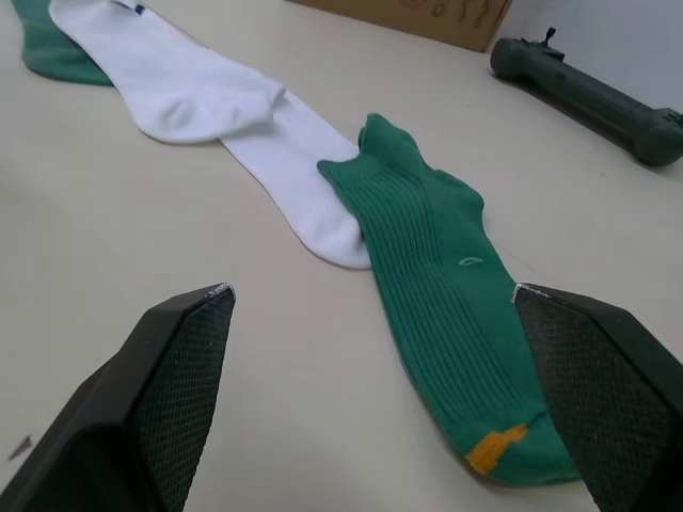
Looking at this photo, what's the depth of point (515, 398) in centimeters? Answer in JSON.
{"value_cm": 16.5}
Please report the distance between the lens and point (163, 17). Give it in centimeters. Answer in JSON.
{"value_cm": 36.5}
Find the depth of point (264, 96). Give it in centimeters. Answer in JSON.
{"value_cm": 27.4}
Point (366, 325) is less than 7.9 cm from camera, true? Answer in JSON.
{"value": false}
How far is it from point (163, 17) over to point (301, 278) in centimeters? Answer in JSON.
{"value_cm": 31.3}
